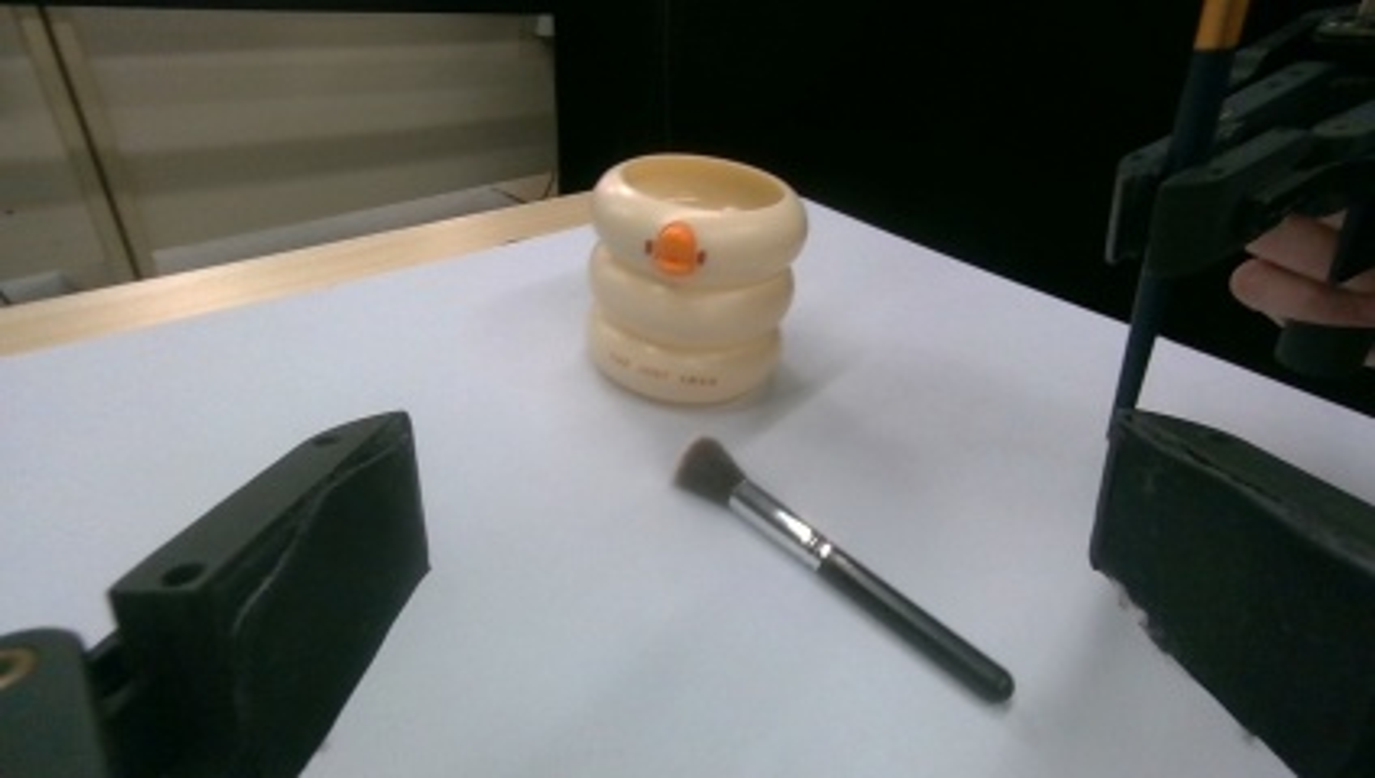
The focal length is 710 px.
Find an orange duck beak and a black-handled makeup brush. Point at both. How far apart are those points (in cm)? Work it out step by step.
Orange duck beak: at (676, 244), depth: about 29.2 cm
Black-handled makeup brush: at (844, 568), depth: about 25.8 cm
Offset in the image plane: about 14.1 cm
Depth offset = 29.2 - 25.8 = 3.4 cm
Distance = sqrt(offset in the image plane^2 + depth offset^2) = sqrt(14.1^2 + 3.4^2) = 14.5 cm
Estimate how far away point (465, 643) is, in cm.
22.4
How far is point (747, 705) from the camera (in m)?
0.22
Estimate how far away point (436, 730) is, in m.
0.20
